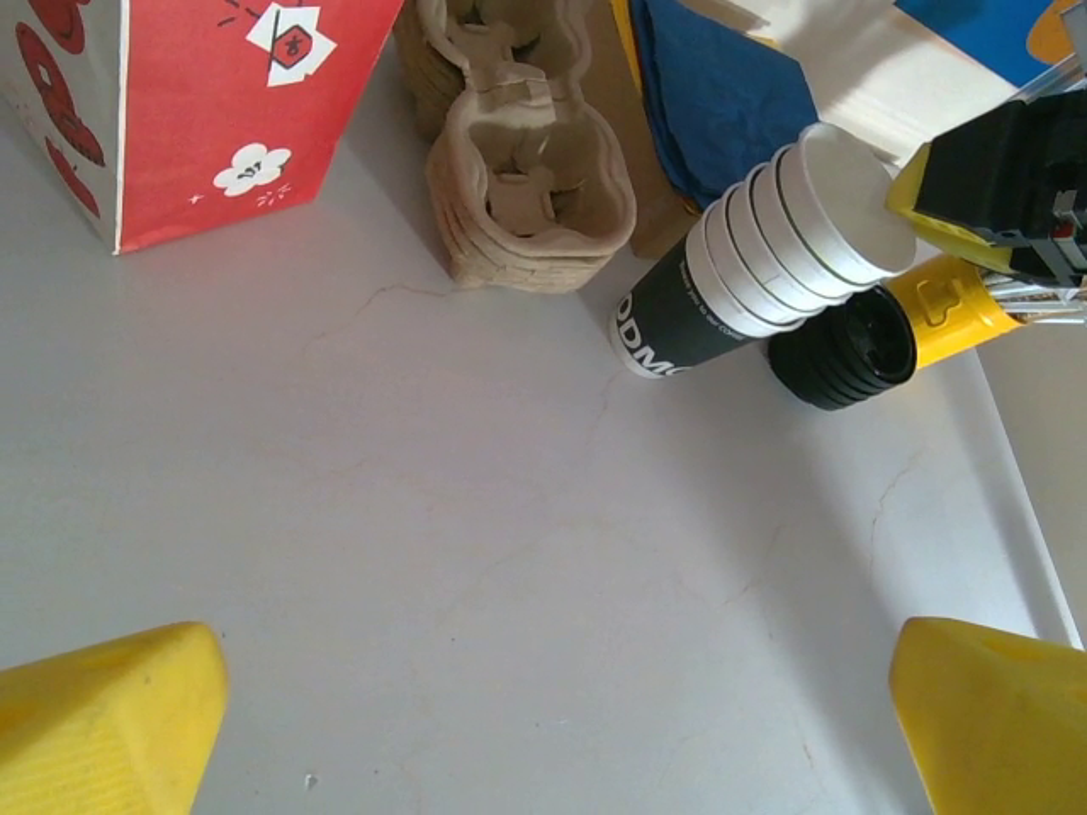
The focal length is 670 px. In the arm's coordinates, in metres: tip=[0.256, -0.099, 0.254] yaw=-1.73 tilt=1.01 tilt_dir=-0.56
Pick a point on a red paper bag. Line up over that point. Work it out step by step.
Red paper bag: at (187, 118)
Spot straight below the gripper: (253, 702)
Offset right in the image ≈ -0.075 m
Offset up in the image ≈ 0.199 m
Image right, in the arm's axes = (cos(yaw), sin(yaw)) = (cos(-1.73), sin(-1.73)) = (-0.159, -0.987)
Image up, in the arm's axes = (-sin(yaw), cos(yaw)) = (0.987, -0.159)
Move = offset right * image right + offset up * image up = -0.075 * (-0.159, -0.987) + 0.199 * (0.987, -0.159) = (0.208, 0.042) m
Target = tip + move = (0.256, -0.099) + (0.208, 0.042) = (0.464, -0.057) m
Length of the move = sqrt(0.208^2 + 0.042^2) = 0.212 m
Already lined up (within 0.02 m)? 0.212 >= 0.02, so no
